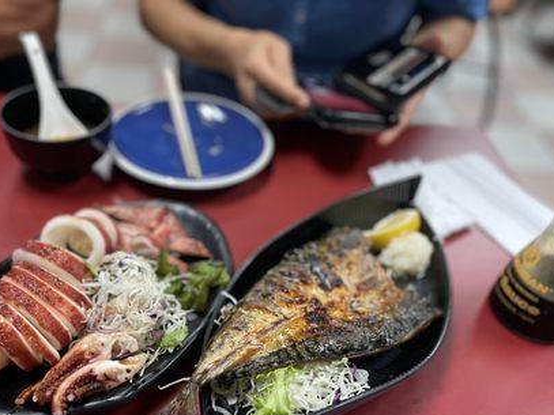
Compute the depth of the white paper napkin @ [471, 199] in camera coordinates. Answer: The depth is 70.9 cm.
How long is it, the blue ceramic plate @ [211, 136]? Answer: Looks like 16.3 cm.
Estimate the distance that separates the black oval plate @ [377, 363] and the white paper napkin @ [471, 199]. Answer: Estimated: 24.2 cm.
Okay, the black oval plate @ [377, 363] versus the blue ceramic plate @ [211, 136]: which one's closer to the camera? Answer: The black oval plate.
